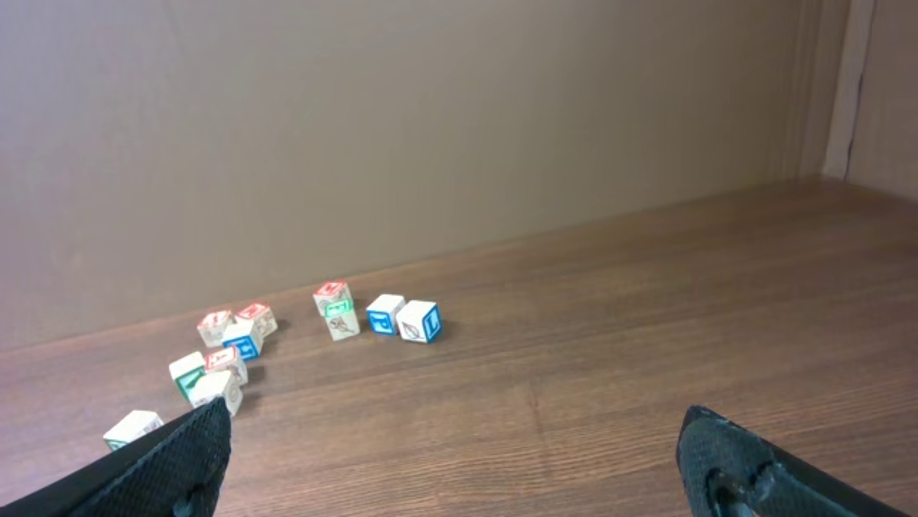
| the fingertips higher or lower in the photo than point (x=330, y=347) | lower |
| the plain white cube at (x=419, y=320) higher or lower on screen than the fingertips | higher |
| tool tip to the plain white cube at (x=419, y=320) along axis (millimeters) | 311 |
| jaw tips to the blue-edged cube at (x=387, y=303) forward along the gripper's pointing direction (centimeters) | 35.1 |
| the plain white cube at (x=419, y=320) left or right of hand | left |
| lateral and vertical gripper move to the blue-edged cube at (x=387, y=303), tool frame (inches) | left: 2.8, then down: 6.9 |
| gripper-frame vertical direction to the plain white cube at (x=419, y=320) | down |
